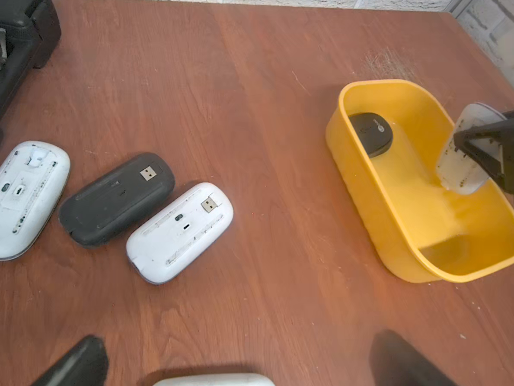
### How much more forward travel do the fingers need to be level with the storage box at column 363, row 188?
23.2 centimeters

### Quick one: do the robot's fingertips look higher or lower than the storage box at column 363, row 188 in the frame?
lower

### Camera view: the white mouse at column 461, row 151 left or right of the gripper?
right

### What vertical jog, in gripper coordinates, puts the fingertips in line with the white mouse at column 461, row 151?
4.0 centimeters down

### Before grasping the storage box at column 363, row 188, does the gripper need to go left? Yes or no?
no

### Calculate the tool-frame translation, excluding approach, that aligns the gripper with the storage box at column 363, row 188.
13.9 centimeters to the right, 7.7 centimeters down

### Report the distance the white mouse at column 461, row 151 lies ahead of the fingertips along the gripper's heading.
24.6 centimeters

